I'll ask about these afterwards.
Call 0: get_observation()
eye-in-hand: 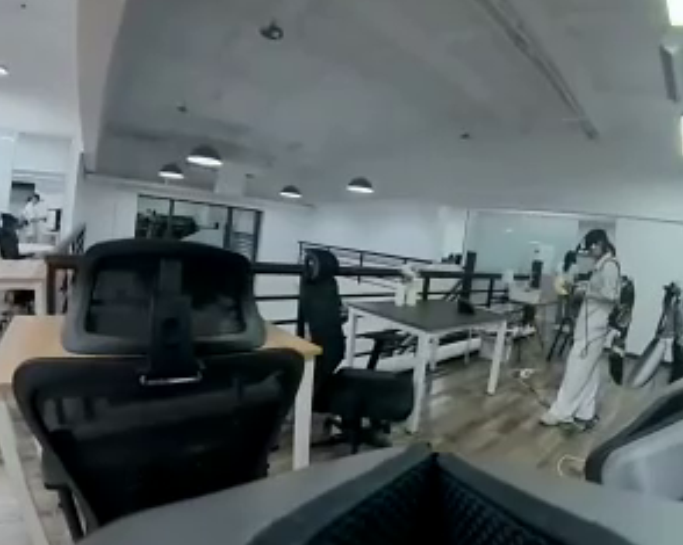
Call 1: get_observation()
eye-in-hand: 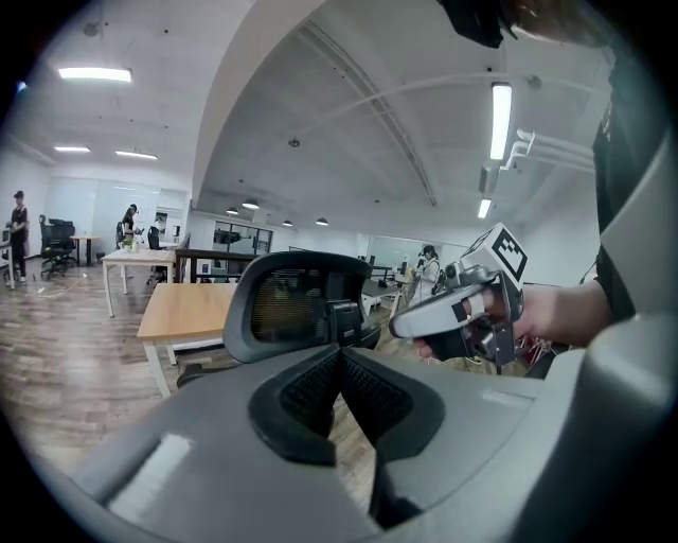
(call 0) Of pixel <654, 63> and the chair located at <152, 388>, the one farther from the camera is pixel <654, 63>.
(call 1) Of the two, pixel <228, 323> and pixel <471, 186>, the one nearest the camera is pixel <228, 323>.
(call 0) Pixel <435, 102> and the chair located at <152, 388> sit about 5.29 metres from each other.
